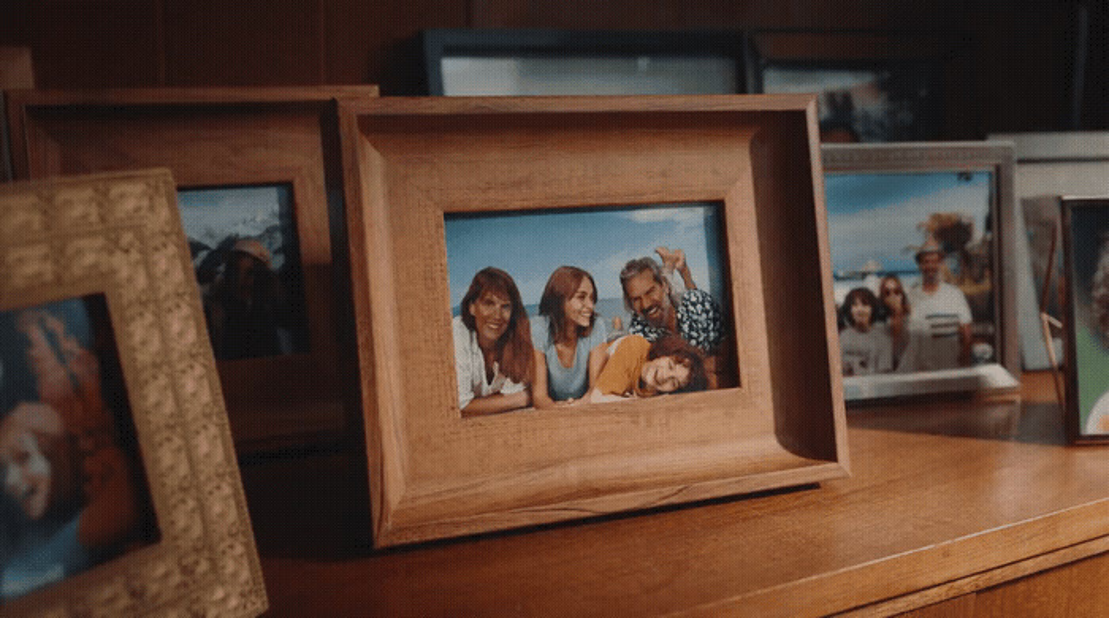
the tan wooden frame near <569, 176> how wide
Report lengths in centimeters. Number only.
Answer: 24.5
How far from the camera would you say the tan wooden frame near <569, 176> is, in centimeters? Number only.
Answer: 63.9
What size is the photo of people at beach near <588, 305> along its longest edge, in centimeters? Number only.
Answer: 14.6
